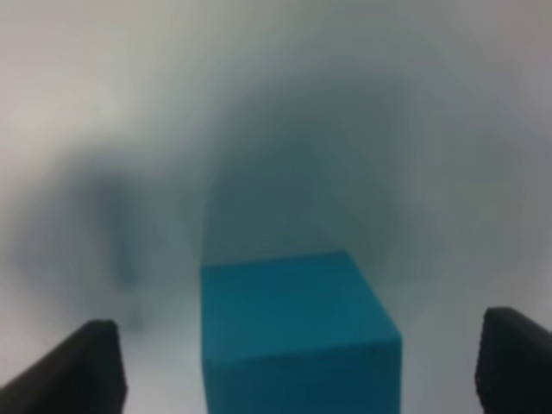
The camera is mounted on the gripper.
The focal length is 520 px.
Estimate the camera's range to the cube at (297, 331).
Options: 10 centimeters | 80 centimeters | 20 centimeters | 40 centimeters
10 centimeters
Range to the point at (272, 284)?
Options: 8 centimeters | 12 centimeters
12 centimeters
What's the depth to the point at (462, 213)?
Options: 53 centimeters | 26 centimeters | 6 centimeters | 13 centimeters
13 centimeters
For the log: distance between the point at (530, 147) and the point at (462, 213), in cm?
2 centimeters.
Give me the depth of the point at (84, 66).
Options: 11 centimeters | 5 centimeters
11 centimeters
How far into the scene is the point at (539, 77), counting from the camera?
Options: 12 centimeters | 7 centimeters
12 centimeters
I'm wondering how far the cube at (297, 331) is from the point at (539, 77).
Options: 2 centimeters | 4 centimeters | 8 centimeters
8 centimeters
